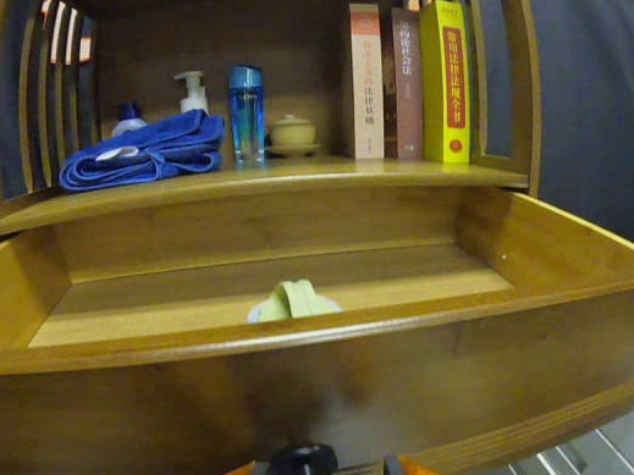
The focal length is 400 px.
how far away is the black round knob at (307, 462) from the camera in this shot
Answer: Somewhere near 133 mm.
What's farther from the viewpoint: the blue bottle at (247, 111) or the folded blue towel at (141, 150)?
Answer: The blue bottle is deeper.
Distance between the wooden countertop at (312, 176) and the white pump bottle at (192, 90) please
Answer: Somewhere around 393 mm.
Guess how far the wooden countertop at (312, 176) is from the lens.
Answer: The depth is 349 mm.
Quick one: depth of the spot at pixel (9, 319)?
Answer: Maybe 284 mm.
Report the depth value at the white pump bottle at (192, 90).
Answer: The depth is 604 mm.
What is the distance between the camera and the spot at pixel (340, 126)?
Answer: 678 mm or so.
Looking at this photo, what's the depth of the spot at pixel (141, 58)?
Answer: Around 597 mm.
